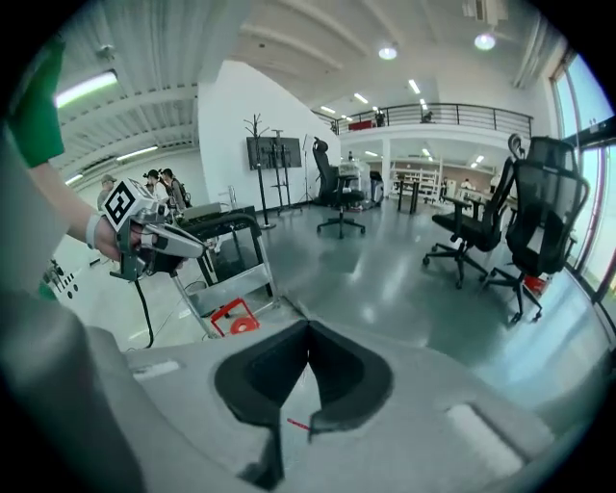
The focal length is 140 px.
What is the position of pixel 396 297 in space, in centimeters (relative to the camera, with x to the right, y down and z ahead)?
(56.3, 30.7, 84.0)

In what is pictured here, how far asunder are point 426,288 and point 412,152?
6.821 m

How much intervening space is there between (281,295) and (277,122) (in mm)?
3525

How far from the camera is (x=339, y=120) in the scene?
5415mm

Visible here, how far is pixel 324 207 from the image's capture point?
3521 mm

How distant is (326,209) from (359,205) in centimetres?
76.0

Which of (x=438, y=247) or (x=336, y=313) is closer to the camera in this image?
(x=336, y=313)

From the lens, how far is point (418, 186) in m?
2.608

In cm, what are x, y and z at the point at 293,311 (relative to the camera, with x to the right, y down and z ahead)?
(-11.4, 42.4, 94.9)

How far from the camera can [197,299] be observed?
647 millimetres

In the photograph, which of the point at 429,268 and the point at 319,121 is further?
the point at 319,121

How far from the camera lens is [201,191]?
387.8 cm

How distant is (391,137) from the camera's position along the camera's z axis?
4.107 m

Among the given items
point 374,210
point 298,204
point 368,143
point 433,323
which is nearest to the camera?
point 433,323

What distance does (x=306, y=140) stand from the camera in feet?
9.739

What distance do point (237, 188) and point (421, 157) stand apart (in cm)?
695.8

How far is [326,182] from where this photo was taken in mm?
1660
